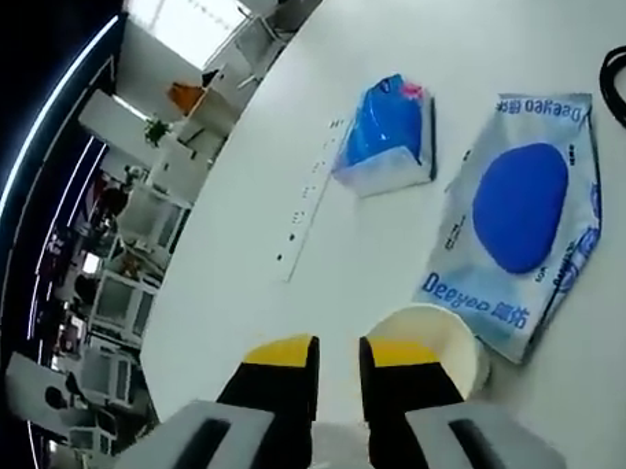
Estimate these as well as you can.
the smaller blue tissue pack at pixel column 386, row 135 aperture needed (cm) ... 9.9
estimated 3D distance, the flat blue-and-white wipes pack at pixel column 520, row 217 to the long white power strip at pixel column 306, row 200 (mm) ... 301
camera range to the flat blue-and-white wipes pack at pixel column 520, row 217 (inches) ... 7.9
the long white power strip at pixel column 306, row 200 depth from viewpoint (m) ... 0.427
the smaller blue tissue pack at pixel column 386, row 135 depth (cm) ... 29.6
